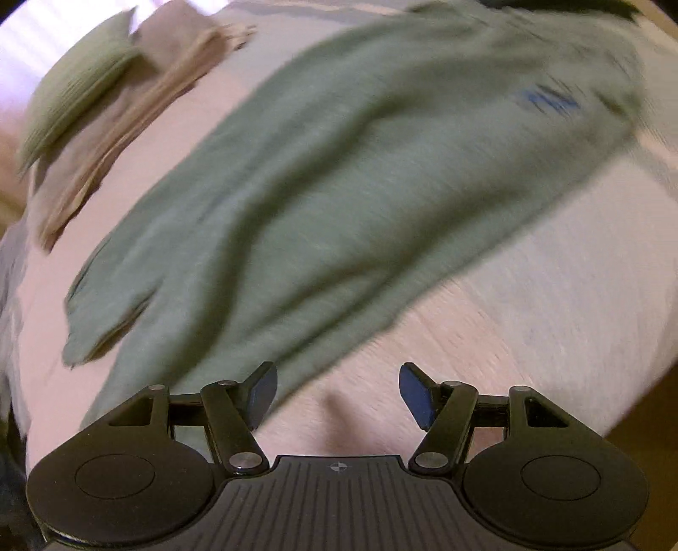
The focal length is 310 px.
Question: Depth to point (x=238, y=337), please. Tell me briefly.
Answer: From the lens, point (x=238, y=337) is about 26.9 centimeters away.

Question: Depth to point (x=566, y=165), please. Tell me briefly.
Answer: From the lens, point (x=566, y=165) is about 21.2 centimeters away.

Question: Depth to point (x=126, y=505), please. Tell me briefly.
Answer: From the lens, point (x=126, y=505) is about 3.7 centimeters away.

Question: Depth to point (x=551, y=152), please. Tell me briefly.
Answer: From the lens, point (x=551, y=152) is about 21.6 centimeters away.

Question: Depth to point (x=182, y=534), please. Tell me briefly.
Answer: From the lens, point (x=182, y=534) is about 3.5 centimeters away.

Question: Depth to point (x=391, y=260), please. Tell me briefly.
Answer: From the lens, point (x=391, y=260) is about 24.3 centimeters away.

